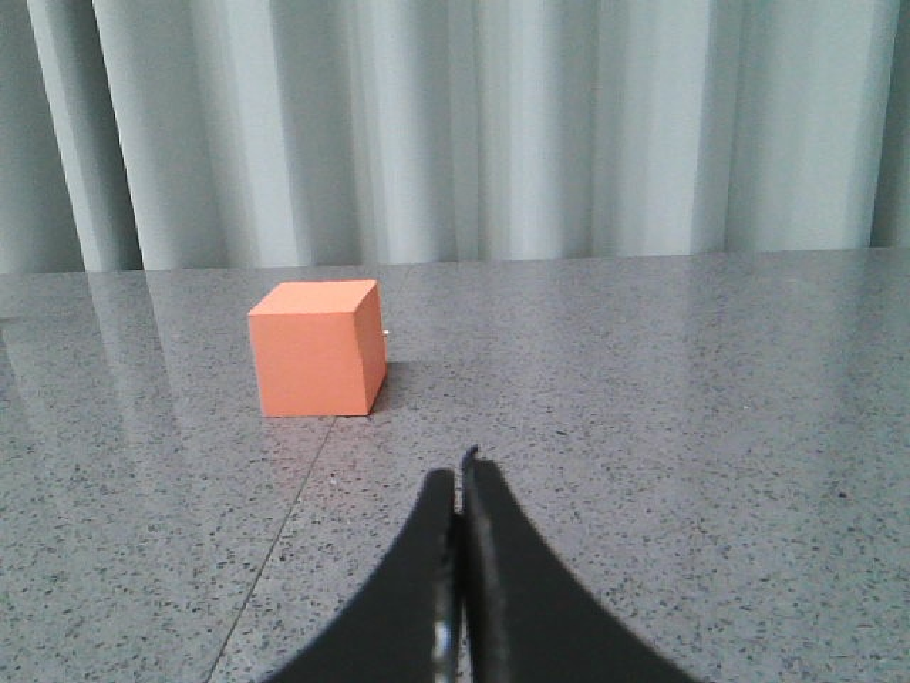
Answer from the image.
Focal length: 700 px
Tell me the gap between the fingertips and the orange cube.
27.7 centimeters
